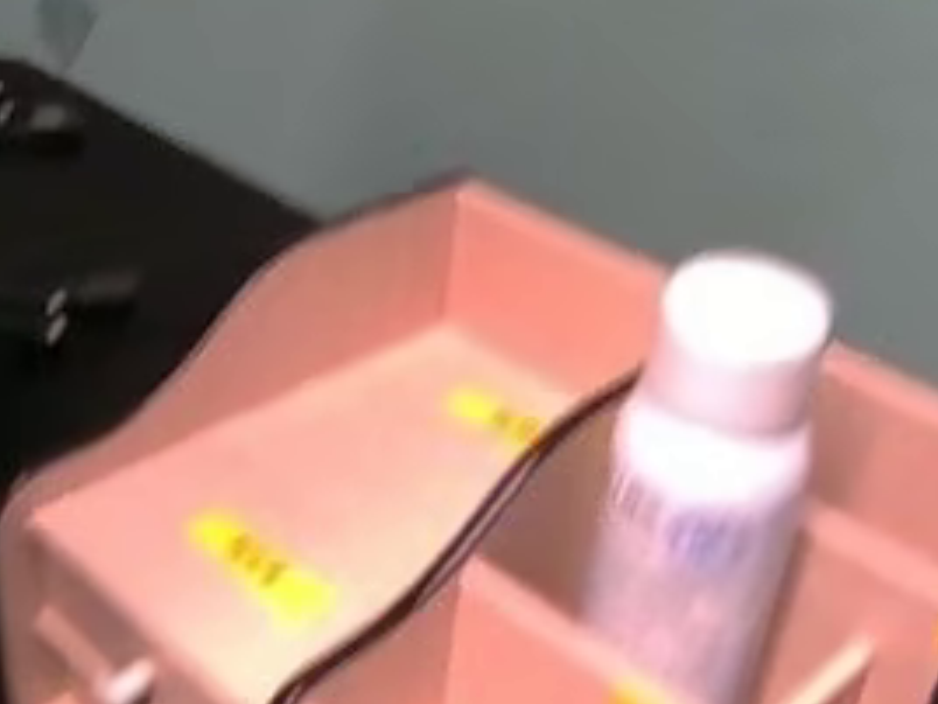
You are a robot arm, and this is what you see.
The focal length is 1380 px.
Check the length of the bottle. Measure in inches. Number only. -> 4.0
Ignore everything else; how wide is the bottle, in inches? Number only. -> 1.6
